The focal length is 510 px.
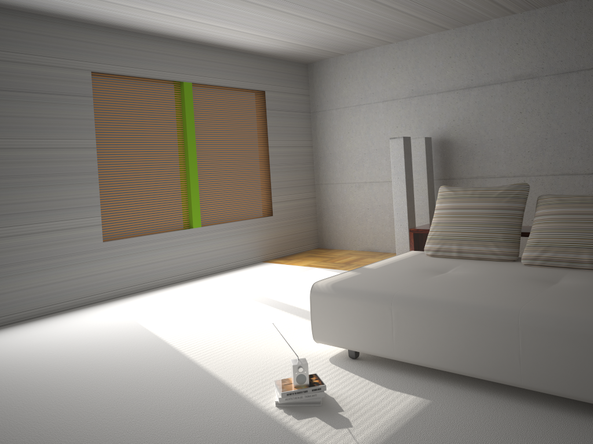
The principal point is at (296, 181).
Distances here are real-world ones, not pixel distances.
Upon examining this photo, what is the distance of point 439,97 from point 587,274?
13.6 feet

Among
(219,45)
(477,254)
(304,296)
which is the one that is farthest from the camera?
(219,45)

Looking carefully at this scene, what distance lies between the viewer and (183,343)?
413 cm

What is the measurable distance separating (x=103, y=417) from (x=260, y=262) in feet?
15.7

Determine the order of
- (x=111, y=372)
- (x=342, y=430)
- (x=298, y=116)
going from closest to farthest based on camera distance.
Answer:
(x=342, y=430), (x=111, y=372), (x=298, y=116)

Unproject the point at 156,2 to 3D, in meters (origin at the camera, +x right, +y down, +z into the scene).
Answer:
(-1.42, -1.83, 5.21)

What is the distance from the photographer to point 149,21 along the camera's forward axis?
584 centimetres

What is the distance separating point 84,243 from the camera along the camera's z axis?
5.63 metres

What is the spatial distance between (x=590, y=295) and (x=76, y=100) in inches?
202

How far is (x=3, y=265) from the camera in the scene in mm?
5002

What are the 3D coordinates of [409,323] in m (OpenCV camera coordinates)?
(0.70, 0.88, 3.16)

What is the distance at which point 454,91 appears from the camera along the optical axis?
702cm

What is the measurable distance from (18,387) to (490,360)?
9.90 ft

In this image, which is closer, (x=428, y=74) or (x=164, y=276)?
(x=164, y=276)

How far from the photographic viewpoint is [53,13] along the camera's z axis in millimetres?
5366

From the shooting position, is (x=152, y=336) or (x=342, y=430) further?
(x=152, y=336)

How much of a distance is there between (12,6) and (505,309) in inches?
204

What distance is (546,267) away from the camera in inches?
146

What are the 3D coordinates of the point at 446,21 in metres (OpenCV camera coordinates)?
(1.94, -2.06, 6.60)

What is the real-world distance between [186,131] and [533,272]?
4.59 meters

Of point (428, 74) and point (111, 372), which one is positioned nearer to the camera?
point (111, 372)

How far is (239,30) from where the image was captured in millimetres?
6416

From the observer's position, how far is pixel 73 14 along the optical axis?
542 cm
